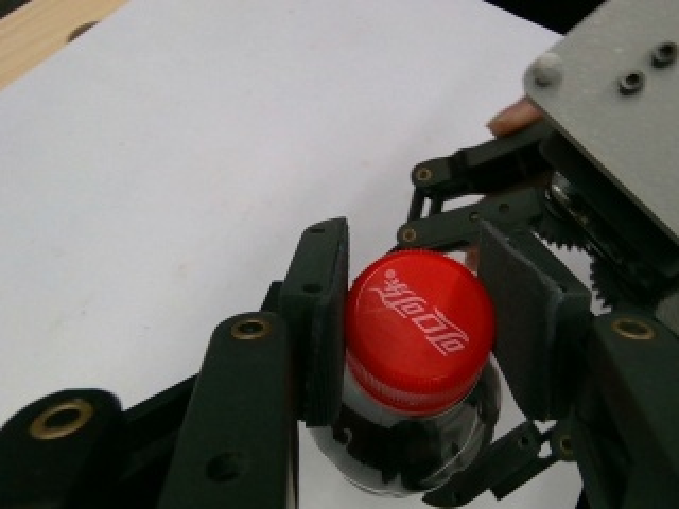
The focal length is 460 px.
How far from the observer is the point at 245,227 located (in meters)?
0.33

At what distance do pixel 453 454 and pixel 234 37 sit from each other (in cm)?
39.7

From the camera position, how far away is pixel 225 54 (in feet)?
1.32

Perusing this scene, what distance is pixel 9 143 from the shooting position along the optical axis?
1.156 ft

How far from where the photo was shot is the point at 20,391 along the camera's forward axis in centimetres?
27.8

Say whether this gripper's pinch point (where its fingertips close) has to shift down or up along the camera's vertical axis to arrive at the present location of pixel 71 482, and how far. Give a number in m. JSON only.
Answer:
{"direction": "down", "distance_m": 0.018}

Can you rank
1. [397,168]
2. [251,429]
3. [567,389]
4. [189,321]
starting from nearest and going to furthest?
[251,429] < [567,389] < [189,321] < [397,168]

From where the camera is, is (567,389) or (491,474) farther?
(491,474)

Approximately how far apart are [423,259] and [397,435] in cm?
4.8

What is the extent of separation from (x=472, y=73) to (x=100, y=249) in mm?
330

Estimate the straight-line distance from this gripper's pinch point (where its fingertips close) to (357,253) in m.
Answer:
0.21

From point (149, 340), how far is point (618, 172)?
0.27 meters

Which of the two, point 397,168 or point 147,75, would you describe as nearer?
point 397,168

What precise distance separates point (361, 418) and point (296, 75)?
0.34 metres

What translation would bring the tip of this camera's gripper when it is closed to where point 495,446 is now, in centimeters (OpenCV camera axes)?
(2.8, 5.2, 2.7)

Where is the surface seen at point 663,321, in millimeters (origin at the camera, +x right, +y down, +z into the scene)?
(94, 19, 125)

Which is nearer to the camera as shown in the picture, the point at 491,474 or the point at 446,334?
the point at 446,334

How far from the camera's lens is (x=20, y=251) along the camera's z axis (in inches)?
12.45

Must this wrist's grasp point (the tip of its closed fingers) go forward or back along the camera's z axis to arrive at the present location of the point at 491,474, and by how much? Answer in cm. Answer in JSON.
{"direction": "forward", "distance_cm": 2.7}

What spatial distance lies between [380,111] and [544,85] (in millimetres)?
292

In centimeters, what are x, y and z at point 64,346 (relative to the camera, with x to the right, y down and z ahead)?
(-16.3, 5.5, 28.9)

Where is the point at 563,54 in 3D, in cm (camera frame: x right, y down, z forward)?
(5.0, -4.5, 9.9)

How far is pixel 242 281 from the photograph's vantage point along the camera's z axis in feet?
1.02

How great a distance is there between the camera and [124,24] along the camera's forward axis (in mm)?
411

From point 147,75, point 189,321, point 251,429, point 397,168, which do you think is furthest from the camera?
point 147,75

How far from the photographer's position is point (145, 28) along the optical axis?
41.0 centimetres

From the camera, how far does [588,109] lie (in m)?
0.10
